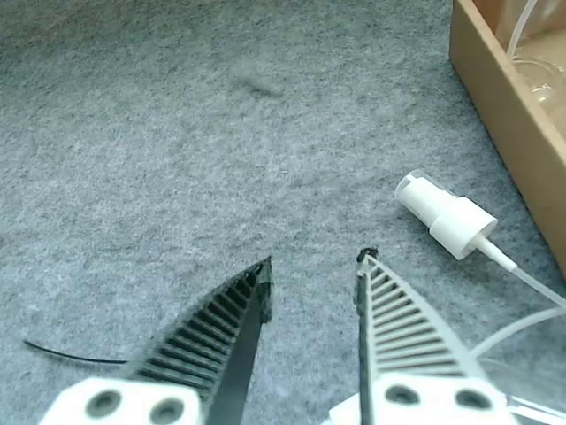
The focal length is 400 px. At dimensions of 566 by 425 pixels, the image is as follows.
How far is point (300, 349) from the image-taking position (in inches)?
6.81

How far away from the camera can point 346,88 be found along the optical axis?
23.7 centimetres

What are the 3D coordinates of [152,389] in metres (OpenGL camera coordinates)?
(-0.025, -0.034, -0.077)

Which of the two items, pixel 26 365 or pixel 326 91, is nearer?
pixel 26 365

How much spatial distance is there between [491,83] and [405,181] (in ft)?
0.189

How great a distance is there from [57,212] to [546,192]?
10.01 inches

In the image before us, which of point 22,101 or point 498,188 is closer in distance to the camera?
point 498,188

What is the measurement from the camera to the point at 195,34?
0.292m

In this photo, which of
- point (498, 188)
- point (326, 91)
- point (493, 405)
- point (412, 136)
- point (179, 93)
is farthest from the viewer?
point (179, 93)

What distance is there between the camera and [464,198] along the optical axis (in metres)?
0.172

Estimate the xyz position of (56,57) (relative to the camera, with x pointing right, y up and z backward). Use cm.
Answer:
(-18.0, 12.3, -31.8)

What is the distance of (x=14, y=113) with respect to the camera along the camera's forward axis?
297 millimetres

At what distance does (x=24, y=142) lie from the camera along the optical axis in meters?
0.279

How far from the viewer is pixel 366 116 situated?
223 millimetres

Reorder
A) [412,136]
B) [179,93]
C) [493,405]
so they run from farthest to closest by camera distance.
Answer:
[179,93], [412,136], [493,405]

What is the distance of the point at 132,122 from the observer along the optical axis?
26.4 cm

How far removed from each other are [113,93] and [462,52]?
0.737ft

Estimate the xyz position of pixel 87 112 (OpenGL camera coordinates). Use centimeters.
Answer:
(-13.5, 6.9, -27.9)

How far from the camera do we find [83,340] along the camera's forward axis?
0.198 m

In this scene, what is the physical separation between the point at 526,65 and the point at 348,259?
14.4 cm

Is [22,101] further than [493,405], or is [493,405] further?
[22,101]

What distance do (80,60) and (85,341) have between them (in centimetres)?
22.0

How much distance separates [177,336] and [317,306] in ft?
0.308
